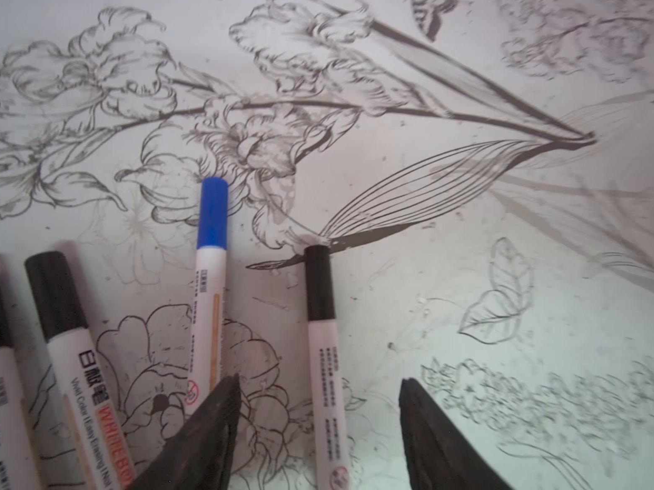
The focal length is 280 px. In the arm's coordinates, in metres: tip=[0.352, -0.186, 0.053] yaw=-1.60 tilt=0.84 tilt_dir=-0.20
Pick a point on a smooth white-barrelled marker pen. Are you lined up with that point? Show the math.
Smooth white-barrelled marker pen: at (333, 457)
Going straight down, the gripper lands at: (300, 382)
Offset right in the image ≈ 0.014 m
Offset up in the image ≈ -0.026 m
Image right, in the arm's axes = (cos(yaw), sin(yaw)) = (cos(-1.60), sin(-1.60)) = (-0.029, -1.000)
Image up, in the arm's axes = (-sin(yaw), cos(yaw)) = (1.000, -0.029)
Move = offset right · image right + offset up · image up = 0.014 · (-0.029, -1.000) + (-0.026) · (1.000, -0.029) = (-0.026, -0.013) m
New position = tip + move = (0.352, -0.186) + (-0.026, -0.013) = (0.326, -0.199) m
Length of the move = √((-0.026)² + (-0.013)²) = 0.029 m
Lined up (within 0.02 m)? 0.029 ≥ 0.02, so no
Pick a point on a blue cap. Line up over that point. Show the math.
Blue cap: at (214, 185)
Going straight down, the gripper lands at: (300, 382)
Offset right in the image ≈ -0.047 m
Offset up in the image ≈ 0.086 m
Image right, in the arm's axes = (cos(yaw), sin(yaw)) = (cos(-1.60), sin(-1.60)) = (-0.029, -1.000)
Image up, in the arm's axes = (-sin(yaw), cos(yaw)) = (1.000, -0.029)
Move = offset right · image right + offset up · image up = -0.047 · (-0.029, -1.000) + 0.086 · (1.000, -0.029) = (0.087, 0.045) m
New position = tip + move = (0.352, -0.186) + (0.087, 0.045) = (0.439, -0.141) m
Length of the move = √(0.087² + 0.045²) = 0.098 m
Lined up already (within 0.02 m)? 0.098 ≥ 0.02, so no
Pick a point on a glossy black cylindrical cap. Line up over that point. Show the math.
Glossy black cylindrical cap: at (61, 313)
Going straight down, the gripper lands at: (300, 382)
Offset right in the image ≈ -0.100 m
Offset up in the image ≈ 0.027 m
Image right, in the arm's axes = (cos(yaw), sin(yaw)) = (cos(-1.60), sin(-1.60)) = (-0.029, -1.000)
Image up, in the arm's axes = (-sin(yaw), cos(yaw)) = (1.000, -0.029)
Move = offset right · image right + offset up · image up = -0.100 · (-0.029, -1.000) + 0.027 · (1.000, -0.029) = (0.030, 0.099) m
New position = tip + move = (0.352, -0.186) + (0.030, 0.099) = (0.382, -0.087) m
Length of the move = √(0.030² + 0.099²) = 0.103 m
Lined up already (within 0.02 m)? 0.103 ≥ 0.02, so no
